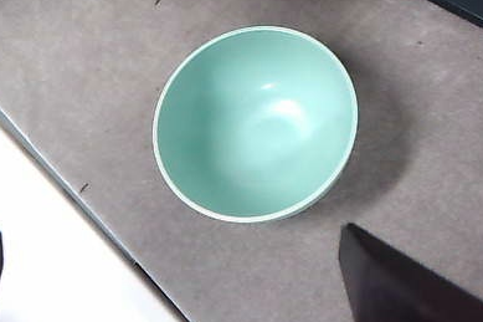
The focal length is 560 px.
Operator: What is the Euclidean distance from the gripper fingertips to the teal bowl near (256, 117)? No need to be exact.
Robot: 26 centimeters
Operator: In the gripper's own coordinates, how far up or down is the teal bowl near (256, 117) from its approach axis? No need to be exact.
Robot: down 7 centimeters
